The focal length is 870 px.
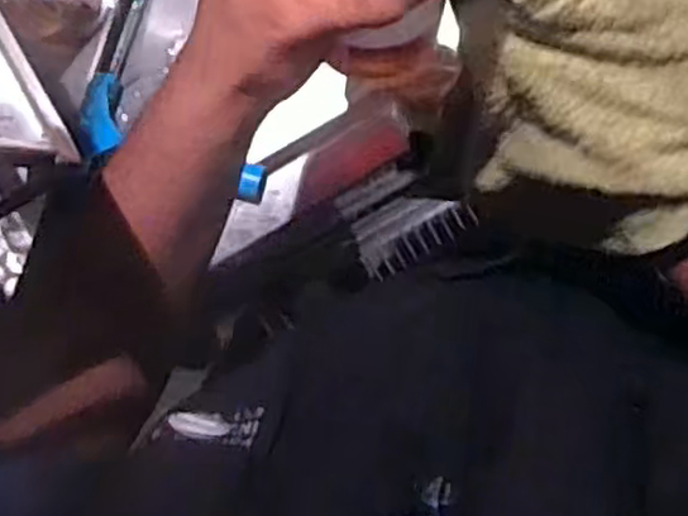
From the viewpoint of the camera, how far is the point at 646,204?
14.39 inches

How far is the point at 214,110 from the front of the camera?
13.31 inches

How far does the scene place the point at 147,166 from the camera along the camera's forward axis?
0.35m

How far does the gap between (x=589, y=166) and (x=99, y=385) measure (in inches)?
9.74

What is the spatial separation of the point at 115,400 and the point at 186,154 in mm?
137

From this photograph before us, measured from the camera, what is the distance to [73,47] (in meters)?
0.66

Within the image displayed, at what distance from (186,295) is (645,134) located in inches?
8.47

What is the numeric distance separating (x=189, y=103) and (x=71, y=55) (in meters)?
0.37

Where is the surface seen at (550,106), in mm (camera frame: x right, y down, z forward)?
(83, -61, 343)

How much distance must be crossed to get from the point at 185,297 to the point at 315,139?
256 millimetres

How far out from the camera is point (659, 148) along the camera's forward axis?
330 millimetres

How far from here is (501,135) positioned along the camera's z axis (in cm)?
39.0

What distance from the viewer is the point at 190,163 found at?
1.148 ft

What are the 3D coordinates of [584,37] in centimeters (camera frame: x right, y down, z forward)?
(9.1, -8.3, 31.8)

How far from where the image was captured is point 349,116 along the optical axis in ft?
2.08

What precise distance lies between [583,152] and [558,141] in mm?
14

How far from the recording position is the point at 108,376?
0.43m

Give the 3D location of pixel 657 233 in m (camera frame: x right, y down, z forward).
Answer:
(0.133, -0.011, 0.366)
